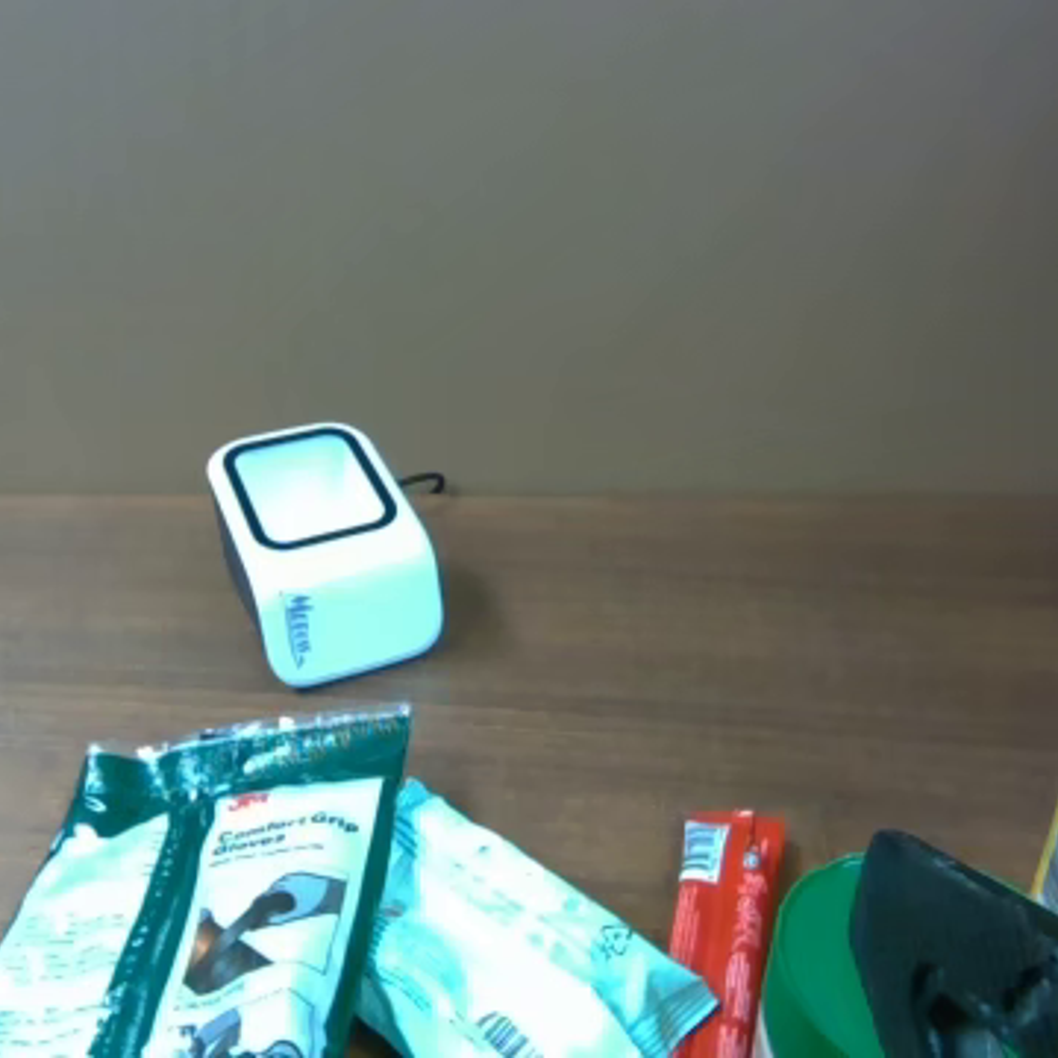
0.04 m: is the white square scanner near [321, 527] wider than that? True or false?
true

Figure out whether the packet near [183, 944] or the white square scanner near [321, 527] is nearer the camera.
packet

